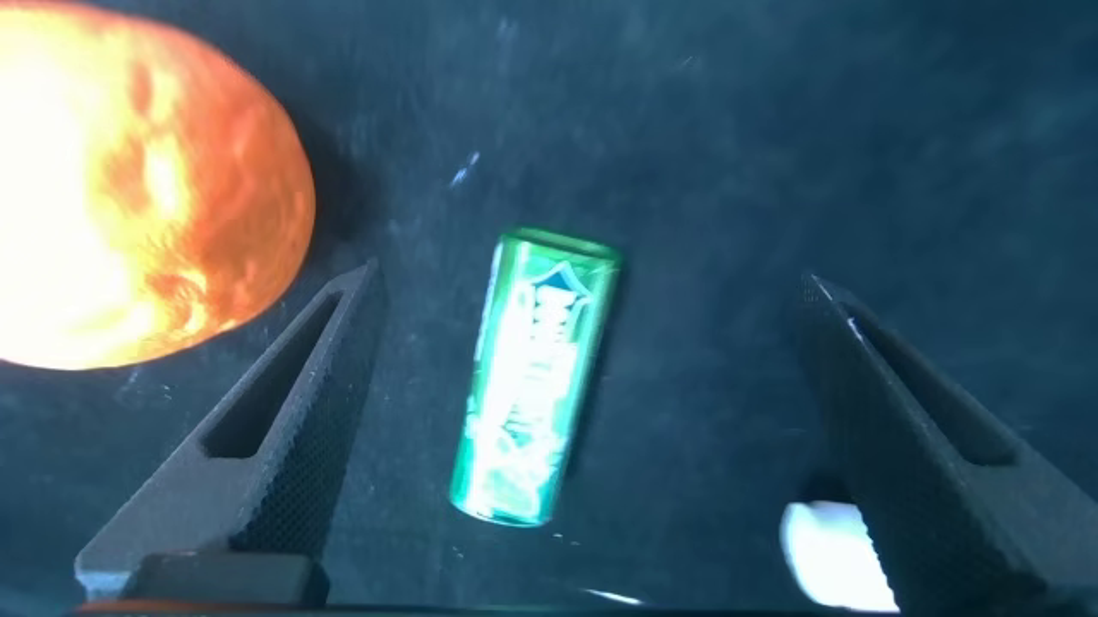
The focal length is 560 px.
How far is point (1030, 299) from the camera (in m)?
0.14
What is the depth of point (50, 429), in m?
0.18
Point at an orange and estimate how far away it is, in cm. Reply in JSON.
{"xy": [139, 204], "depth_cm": 9.1}
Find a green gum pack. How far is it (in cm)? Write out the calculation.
Position in the image: (534, 377)
Opposite edges: (474, 366), (587, 392)
Size in pixels = √((587 − 474)² + (392 − 366)²) = 116 px
True size ≈ 3.1 cm
Depth = focal length × true size ÷ size in pixels = 560 × 3.1 ÷ 116 = 15.0 cm
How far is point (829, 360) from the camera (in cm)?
11.0
